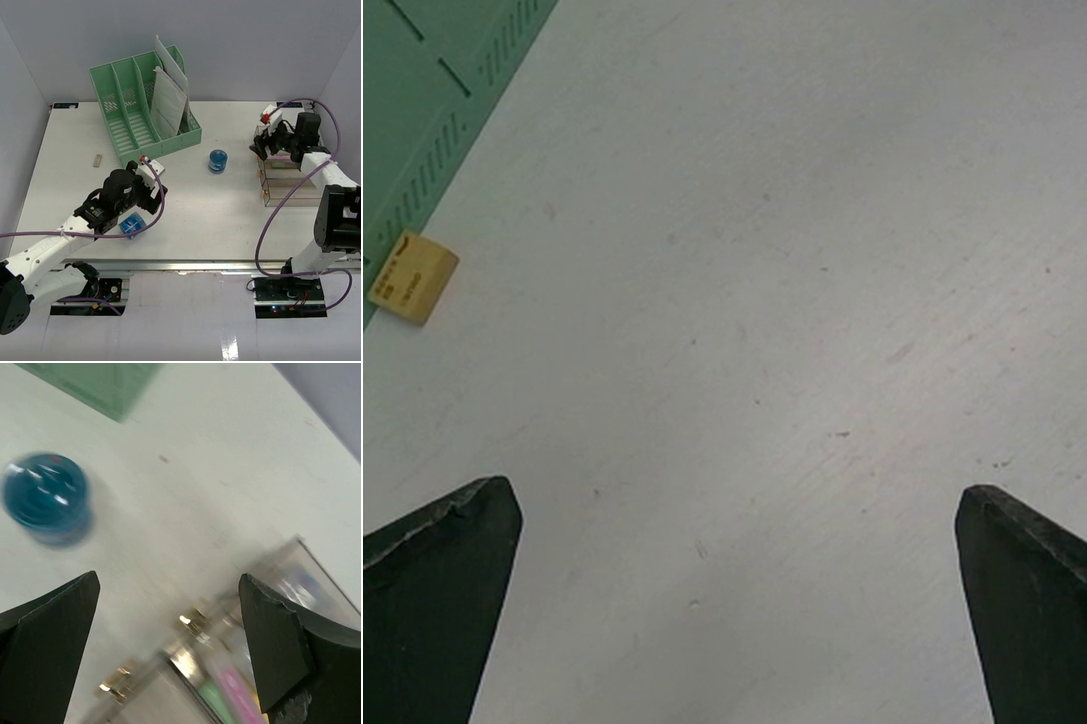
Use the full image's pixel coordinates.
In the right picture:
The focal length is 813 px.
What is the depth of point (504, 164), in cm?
33.8
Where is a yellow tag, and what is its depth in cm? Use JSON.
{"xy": [411, 279], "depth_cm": 31.9}
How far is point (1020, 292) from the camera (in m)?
0.298
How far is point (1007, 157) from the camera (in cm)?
30.9
